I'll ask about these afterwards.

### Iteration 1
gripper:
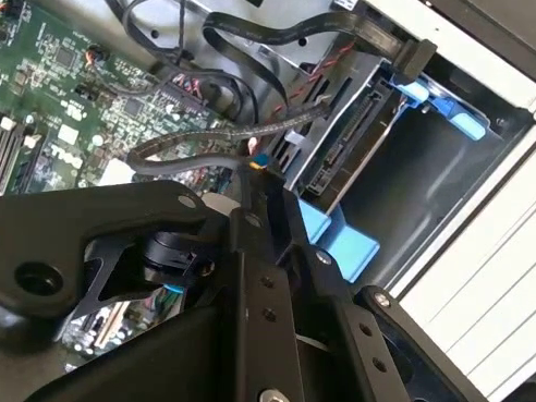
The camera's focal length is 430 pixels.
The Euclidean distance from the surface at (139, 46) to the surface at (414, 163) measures 21.3 cm.
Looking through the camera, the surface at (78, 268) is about 7.4 cm away.
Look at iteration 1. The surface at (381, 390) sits 7.9 cm from the camera.
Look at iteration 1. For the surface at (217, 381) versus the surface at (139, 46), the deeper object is the surface at (139, 46).

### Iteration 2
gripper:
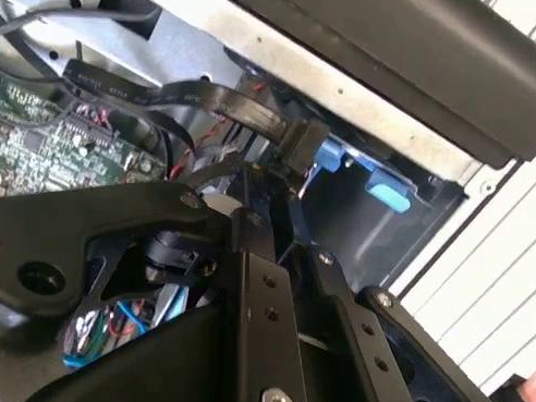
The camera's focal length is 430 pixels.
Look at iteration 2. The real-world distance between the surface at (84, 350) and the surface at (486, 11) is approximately 30.6 cm.
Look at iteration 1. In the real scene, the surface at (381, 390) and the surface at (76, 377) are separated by 5.3 cm, point to point.
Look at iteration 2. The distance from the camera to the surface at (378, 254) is 19.0 cm.
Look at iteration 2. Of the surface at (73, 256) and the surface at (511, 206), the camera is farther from the surface at (511, 206).
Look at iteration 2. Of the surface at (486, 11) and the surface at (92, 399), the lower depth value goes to the surface at (92, 399).
